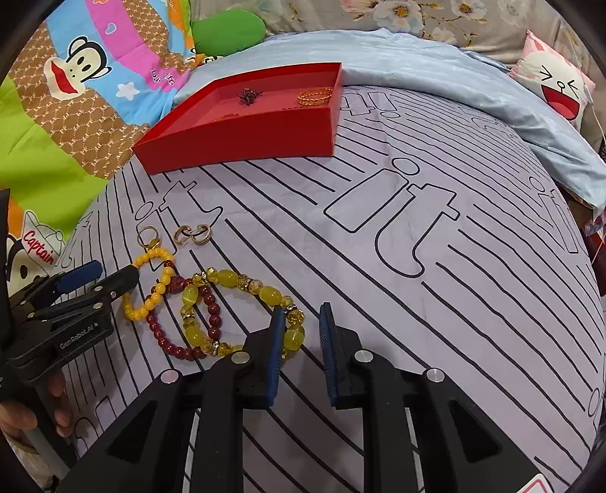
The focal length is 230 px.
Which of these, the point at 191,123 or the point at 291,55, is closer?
the point at 191,123

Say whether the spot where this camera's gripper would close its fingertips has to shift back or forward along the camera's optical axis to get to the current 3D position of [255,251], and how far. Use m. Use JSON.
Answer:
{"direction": "forward", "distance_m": 0.028}

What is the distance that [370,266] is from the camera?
0.139 meters

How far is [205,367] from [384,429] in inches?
4.33

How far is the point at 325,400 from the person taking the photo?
102 mm

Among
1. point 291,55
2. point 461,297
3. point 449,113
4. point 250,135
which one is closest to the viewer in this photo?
point 461,297

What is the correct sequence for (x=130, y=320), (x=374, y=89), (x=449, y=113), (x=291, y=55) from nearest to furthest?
(x=130, y=320) → (x=449, y=113) → (x=374, y=89) → (x=291, y=55)

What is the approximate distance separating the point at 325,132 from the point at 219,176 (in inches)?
4.31

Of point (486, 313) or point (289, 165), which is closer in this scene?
point (486, 313)

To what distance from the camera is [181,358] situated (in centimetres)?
12.1

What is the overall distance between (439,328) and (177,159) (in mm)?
288

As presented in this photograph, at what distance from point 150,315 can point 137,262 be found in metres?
0.058

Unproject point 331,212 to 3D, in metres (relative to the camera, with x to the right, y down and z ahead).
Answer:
(0.020, -0.030, 0.166)

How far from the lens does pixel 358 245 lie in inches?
5.84

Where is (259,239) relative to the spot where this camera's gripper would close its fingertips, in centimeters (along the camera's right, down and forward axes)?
(-3.2, -4.7, 3.3)

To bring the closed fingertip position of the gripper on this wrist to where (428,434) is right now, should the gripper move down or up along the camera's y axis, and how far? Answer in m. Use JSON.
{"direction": "down", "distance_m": 0.018}

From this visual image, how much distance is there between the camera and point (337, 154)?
20.4cm

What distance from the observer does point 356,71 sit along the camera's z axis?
295 millimetres

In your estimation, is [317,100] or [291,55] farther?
[291,55]

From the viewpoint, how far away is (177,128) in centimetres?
28.1

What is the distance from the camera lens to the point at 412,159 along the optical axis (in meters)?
0.191

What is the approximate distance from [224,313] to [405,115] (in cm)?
30.0

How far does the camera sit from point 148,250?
172 millimetres

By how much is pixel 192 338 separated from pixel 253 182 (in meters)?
0.137

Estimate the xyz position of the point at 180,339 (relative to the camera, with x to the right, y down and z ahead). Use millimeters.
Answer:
(-80, 54, 130)

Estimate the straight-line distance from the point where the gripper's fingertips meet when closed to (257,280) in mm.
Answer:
40

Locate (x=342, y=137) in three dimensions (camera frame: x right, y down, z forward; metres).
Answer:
(0.041, -0.123, 0.222)
